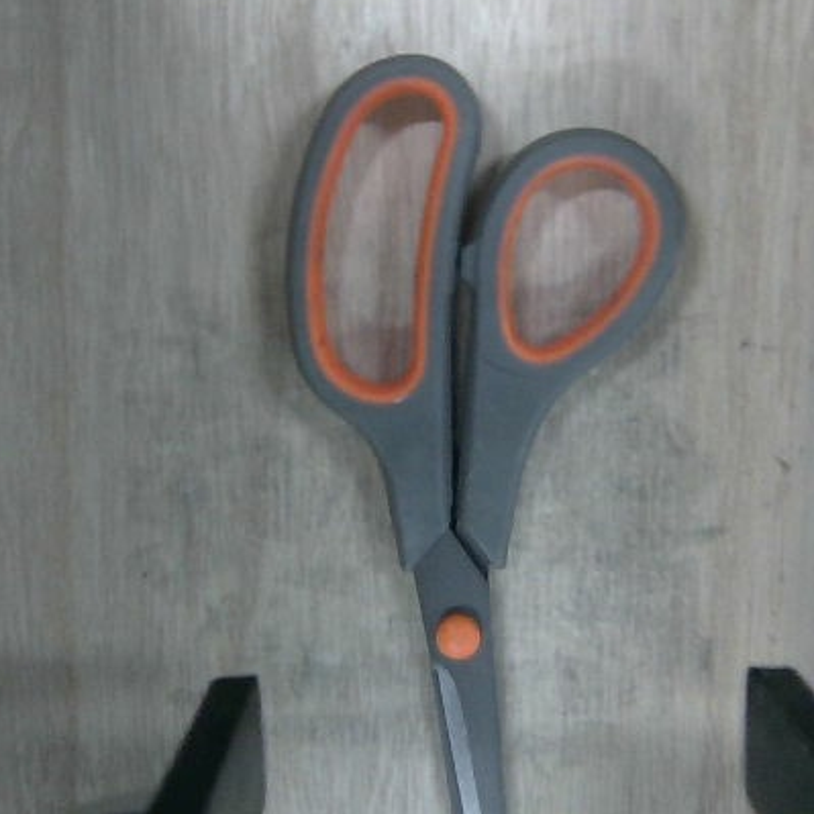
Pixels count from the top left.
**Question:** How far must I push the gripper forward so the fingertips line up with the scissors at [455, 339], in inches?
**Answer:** 2.1 inches

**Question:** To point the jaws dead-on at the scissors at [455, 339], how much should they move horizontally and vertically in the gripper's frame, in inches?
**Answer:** Left by 0.3 inches, then up by 2.3 inches

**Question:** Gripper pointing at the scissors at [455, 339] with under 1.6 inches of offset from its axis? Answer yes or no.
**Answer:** No

